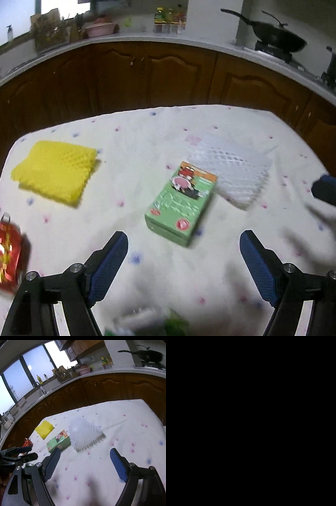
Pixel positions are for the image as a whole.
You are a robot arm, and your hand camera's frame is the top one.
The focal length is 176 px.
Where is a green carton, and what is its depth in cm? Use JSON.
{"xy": [181, 203], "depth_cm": 18.0}
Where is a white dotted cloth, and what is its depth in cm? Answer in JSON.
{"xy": [139, 136], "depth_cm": 28.1}
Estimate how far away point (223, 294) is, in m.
0.15
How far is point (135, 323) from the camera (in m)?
0.10
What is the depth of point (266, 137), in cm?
32.0
